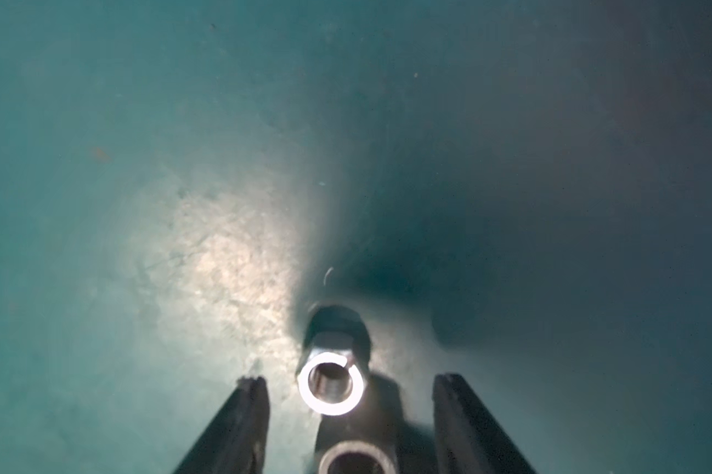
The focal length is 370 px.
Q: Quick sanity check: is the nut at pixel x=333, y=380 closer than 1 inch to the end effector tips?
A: yes
